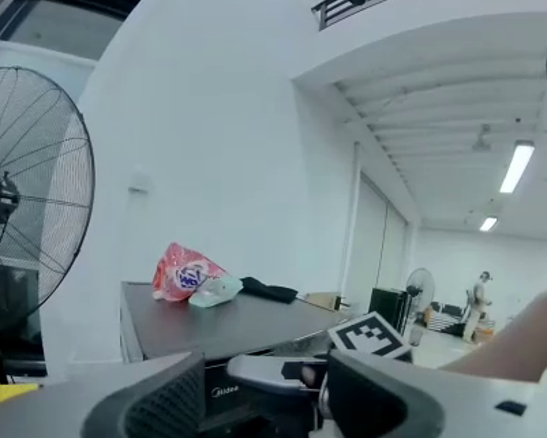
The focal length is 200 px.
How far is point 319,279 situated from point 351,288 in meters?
1.142

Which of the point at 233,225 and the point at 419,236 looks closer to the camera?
the point at 233,225

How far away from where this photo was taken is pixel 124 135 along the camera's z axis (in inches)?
32.09

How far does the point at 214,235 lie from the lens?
3.750 feet

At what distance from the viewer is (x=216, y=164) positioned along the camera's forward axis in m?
1.153

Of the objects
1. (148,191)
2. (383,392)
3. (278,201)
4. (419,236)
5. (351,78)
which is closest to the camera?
(383,392)

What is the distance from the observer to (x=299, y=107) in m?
1.667

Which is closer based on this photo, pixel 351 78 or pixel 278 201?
pixel 278 201

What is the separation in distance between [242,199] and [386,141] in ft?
7.783

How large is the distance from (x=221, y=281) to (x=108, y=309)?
701mm

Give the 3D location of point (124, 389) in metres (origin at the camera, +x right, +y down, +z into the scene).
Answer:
(-0.055, 0.061, 0.049)

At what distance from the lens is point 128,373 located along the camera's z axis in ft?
0.199

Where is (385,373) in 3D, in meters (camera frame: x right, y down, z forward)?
(0.048, 0.064, 0.066)

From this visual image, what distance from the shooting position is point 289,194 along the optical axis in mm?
1585

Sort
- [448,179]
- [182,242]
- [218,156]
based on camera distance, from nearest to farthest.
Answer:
1. [182,242]
2. [218,156]
3. [448,179]

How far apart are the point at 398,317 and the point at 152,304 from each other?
294.7cm

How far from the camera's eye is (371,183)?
317.9 cm

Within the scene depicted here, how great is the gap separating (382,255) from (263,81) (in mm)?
3605

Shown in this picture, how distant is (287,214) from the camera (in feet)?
5.142

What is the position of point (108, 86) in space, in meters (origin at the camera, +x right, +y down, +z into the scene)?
(-0.760, -0.654, 0.741)

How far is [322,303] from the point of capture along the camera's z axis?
5.854 feet

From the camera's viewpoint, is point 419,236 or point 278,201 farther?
point 419,236

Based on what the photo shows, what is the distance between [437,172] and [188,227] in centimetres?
369.6
